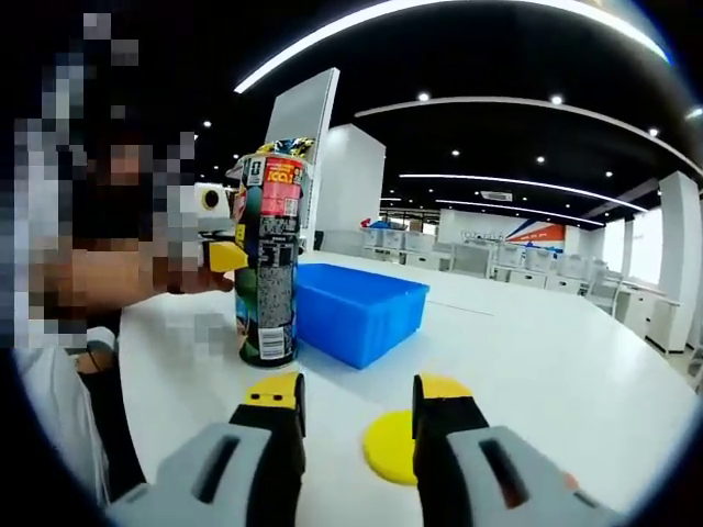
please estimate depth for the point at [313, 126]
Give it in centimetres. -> 128.0 cm
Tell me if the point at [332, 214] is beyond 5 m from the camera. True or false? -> false
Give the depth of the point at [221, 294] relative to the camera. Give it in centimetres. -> 40.7 cm
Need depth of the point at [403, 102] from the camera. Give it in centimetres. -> 247.9 cm
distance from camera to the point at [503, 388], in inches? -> 7.5 in
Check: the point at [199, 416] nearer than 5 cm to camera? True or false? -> false
